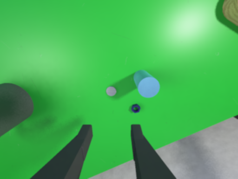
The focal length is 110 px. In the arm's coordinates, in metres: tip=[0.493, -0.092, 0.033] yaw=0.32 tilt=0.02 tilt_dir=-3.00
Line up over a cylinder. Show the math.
Cylinder: at (146, 84)
Spot straight below the gripper: (117, 91)
Offset right in the image: about 0.043 m
Offset up in the image: about 0.033 m
Image right, in the arm's axes = (cos(yaw), sin(yaw)) = (cos(0.32), sin(0.32)) = (0.949, 0.315)
Image up, in the arm's axes = (-sin(yaw), cos(yaw)) = (-0.315, 0.949)
Move = offset right * image right + offset up * image up = 0.043 * (0.949, 0.315) + 0.033 * (-0.315, 0.949) = (0.030, 0.045) m
Goal = tip + move = (0.493, -0.092) + (0.030, 0.045) = (0.523, -0.047) m
Length of the move = sqrt(0.030^2 + 0.045^2) = 0.054 m
Lined up already (within 0.02 m)? 0.054 >= 0.02, so no
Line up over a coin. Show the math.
Coin: at (111, 91)
Spot straight below the gripper: (117, 91)
Offset right in the image: about -0.012 m
Offset up in the image: about 0.002 m
Image right, in the arm's axes = (cos(yaw), sin(yaw)) = (cos(0.32), sin(0.32)) = (0.949, 0.315)
Image up, in the arm's axes = (-sin(yaw), cos(yaw)) = (-0.315, 0.949)
Move = offset right * image right + offset up * image up = -0.012 * (0.949, 0.315) + 0.002 * (-0.315, 0.949) = (-0.012, -0.002) m
Goal = tip + move = (0.493, -0.092) + (-0.012, -0.002) = (0.481, -0.094) m
Length of the move = sqrt((-0.012)^2 + (-0.002)^2) = 0.012 m
Lined up already (within 0.02 m)? 0.012 < 0.02, so yes
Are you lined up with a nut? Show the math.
Nut: at (136, 110)
Spot straight below the gripper: (117, 91)
Offset right in the image: about 0.038 m
Offset up in the image: about -0.040 m
Image right, in the arm's axes = (cos(yaw), sin(yaw)) = (cos(0.32), sin(0.32)) = (0.949, 0.315)
Image up, in the arm's axes = (-sin(yaw), cos(yaw)) = (-0.315, 0.949)
Move = offset right * image right + offset up * image up = 0.038 * (0.949, 0.315) + (-0.040) * (-0.315, 0.949) = (0.049, -0.026) m
Goal = tip + move = (0.493, -0.092) + (0.049, -0.026) = (0.542, -0.118) m
Length of the move = sqrt(0.049^2 + (-0.026)^2) = 0.055 m
Lined up (within 0.02 m)? 0.055 >= 0.02, so no
